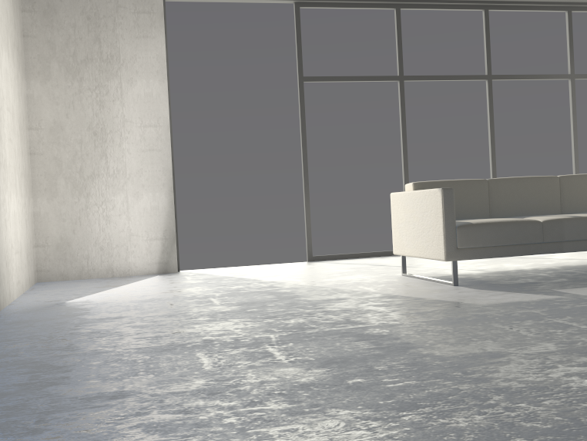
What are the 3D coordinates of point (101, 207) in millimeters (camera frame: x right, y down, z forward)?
(-1672, -117, 5891)

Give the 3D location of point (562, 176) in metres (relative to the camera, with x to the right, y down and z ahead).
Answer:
(1.94, -0.31, 4.99)

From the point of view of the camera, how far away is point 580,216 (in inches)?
171

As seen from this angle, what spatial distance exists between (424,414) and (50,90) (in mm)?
5025

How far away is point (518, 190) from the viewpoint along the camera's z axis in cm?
489

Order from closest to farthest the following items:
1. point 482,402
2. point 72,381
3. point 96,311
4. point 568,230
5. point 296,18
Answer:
point 482,402, point 72,381, point 96,311, point 568,230, point 296,18

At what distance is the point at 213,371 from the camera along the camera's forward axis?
2207 mm

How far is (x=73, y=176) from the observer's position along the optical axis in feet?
19.1

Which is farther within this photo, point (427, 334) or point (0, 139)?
point (0, 139)

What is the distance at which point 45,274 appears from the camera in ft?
19.0

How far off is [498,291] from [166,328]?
1.84 metres

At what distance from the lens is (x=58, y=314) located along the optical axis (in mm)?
3704

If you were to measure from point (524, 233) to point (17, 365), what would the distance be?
3031 millimetres

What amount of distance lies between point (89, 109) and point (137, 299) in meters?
2.33

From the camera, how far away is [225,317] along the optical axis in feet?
11.0

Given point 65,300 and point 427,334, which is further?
point 65,300

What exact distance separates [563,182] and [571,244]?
0.82 meters

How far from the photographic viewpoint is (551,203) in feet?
16.3

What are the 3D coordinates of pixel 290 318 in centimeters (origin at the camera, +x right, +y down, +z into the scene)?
(-1, 46, 322)

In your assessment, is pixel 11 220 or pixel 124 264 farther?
pixel 124 264

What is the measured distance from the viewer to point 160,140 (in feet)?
19.7

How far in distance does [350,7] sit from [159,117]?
2.18m

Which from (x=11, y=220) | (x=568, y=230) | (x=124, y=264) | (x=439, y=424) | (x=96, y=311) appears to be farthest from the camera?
(x=124, y=264)
